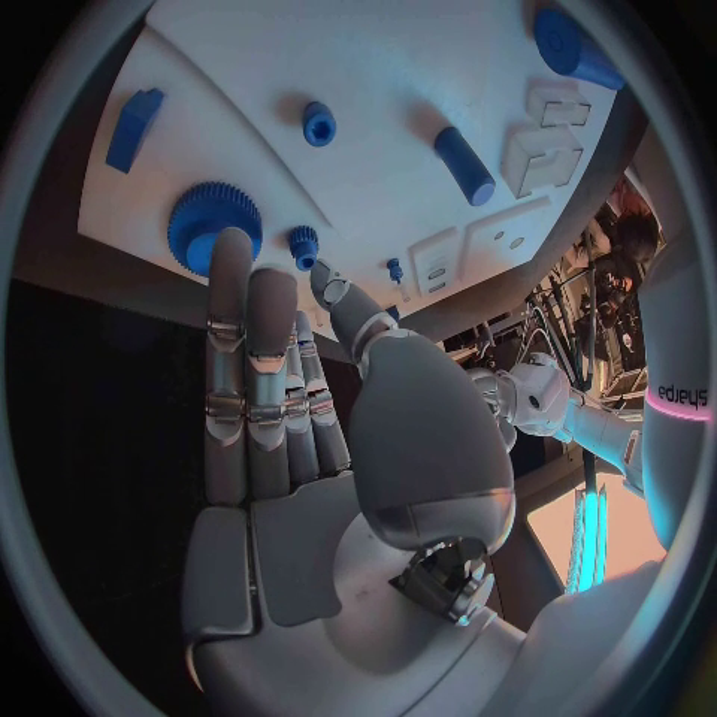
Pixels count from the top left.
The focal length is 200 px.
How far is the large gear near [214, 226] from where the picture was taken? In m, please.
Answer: around 0.083 m
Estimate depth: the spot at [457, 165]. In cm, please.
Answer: around 7.4 cm
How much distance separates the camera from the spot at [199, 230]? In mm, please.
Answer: around 81 mm
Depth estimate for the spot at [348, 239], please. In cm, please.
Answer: around 15.3 cm
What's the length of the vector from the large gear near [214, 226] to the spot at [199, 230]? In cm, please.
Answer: around 0.9 cm
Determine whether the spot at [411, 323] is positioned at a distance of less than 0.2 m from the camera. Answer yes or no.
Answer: no
